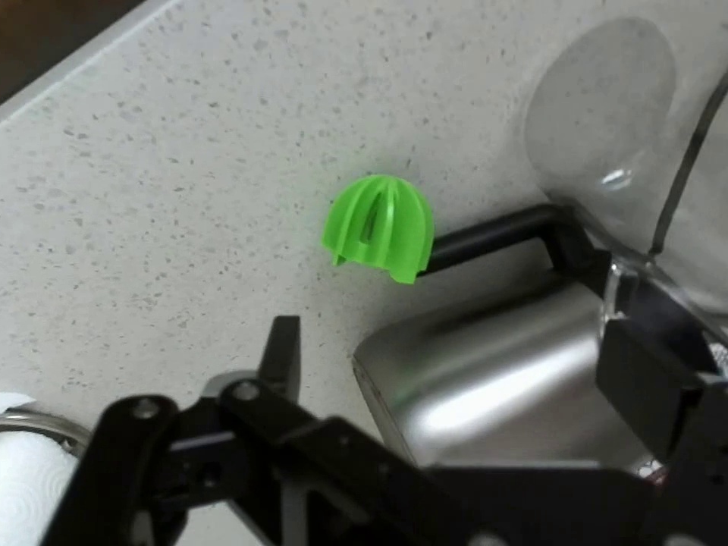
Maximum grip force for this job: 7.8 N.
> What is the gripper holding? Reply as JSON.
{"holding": null}
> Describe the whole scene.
A bright green ribbed, dome-shaped piece sits on a pale speckled counter, next to a shiny metal container with a black handle. Clear, transparent material and a dark cord are at the right, and something white with a metal rim is at the lower left. Black gripper parts reach in from the bottom and right edges.
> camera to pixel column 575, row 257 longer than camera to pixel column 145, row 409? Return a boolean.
True
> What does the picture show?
A black gripper over a speckled counter with a green ribbed piece and a metal container with a black handle.
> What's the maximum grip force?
7.8 N
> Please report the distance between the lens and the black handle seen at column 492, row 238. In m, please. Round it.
0.34
